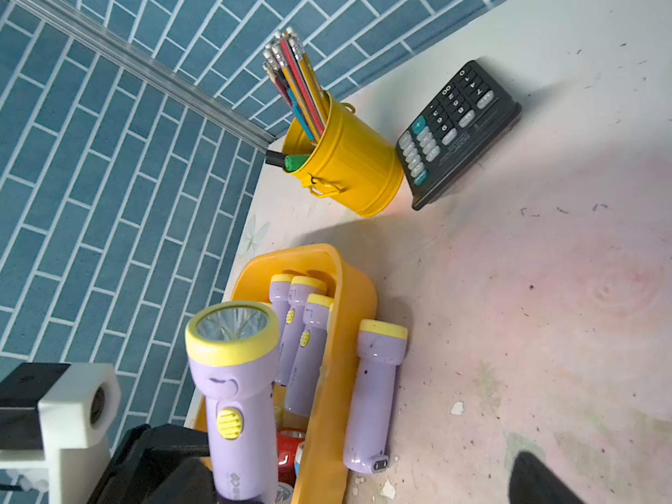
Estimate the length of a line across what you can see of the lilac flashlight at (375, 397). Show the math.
True span ≈ 3.6 cm
Edges: (352, 394), (393, 400)
Span in pixels = √((393 − 352)² + (400 − 394)²) = 41 px
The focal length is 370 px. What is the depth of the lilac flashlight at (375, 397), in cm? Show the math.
Distance = focal length × true span / span in pixels = 370 × 3.6 / 41 = 32.5 cm
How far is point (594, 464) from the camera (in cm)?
22.2
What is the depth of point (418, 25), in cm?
51.0
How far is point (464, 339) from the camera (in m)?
0.313
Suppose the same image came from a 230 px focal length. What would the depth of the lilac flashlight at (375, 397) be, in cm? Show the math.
Distance = focal length × true span / span in pixels = 230 × 3.6 / 41 = 20.2 cm
